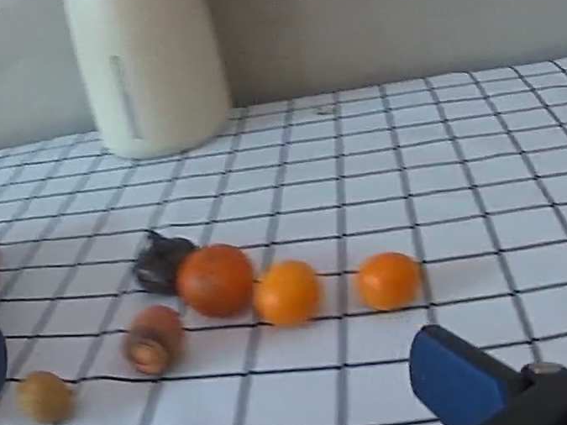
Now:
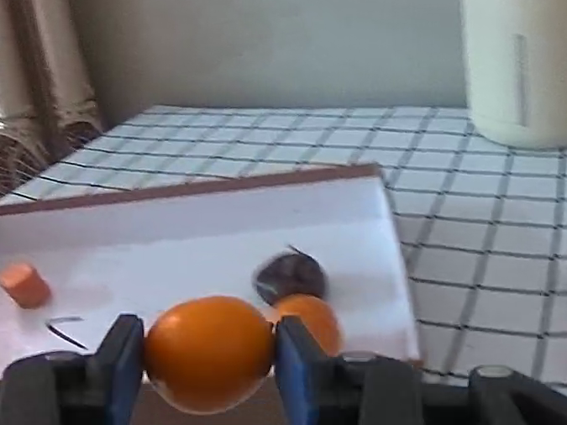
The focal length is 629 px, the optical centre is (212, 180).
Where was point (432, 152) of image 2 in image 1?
[64, 178]
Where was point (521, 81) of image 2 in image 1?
[126, 97]
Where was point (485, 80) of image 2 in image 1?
[100, 102]
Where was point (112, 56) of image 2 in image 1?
out of view
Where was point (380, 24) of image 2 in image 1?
[25, 65]
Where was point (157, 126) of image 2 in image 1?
out of view
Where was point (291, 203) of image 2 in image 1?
out of view
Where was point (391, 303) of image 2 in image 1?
out of view
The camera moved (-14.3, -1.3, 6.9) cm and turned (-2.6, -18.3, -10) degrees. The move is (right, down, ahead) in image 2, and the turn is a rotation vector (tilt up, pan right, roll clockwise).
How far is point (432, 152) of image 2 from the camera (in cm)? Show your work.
Match in image 1: (64, 178)
Lens distortion: too large to triangulate
Estimated depth ≈ 53.9 cm
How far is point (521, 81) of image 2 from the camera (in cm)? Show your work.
Match in image 1: (126, 97)
Lens distortion: too large to triangulate
Estimated depth ≈ 47.7 cm
